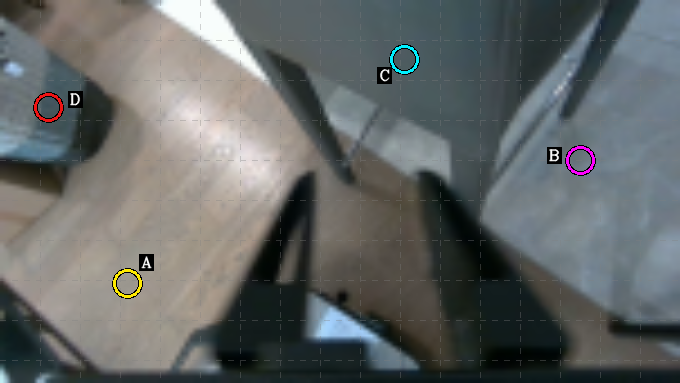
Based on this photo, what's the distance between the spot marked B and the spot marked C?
About 28.1 inches.
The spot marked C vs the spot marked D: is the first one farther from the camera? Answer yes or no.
No.
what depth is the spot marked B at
About 29.6 inches.
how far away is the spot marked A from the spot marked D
About 25.0 inches.
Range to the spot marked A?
About 41.8 inches.
